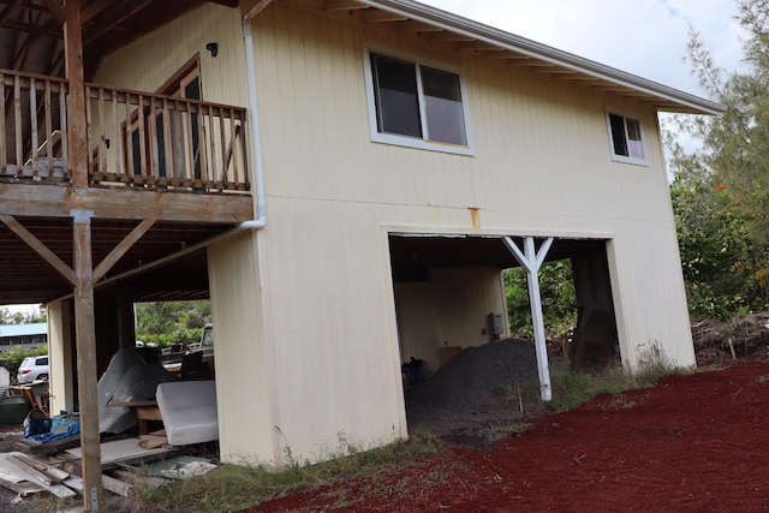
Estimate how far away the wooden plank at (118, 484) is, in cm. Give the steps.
Edge pixels: (101, 480), (130, 491)
Physical size ≈ 29.1 cm
Size in the image = √((130 − 101)² + (491 − 480)²) = 31 px
Focal length ≈ 660 px
Distance from the camera = focal length × physical size ÷ size in the image = 660 × 29.1 ÷ 31 = 619.5 cm
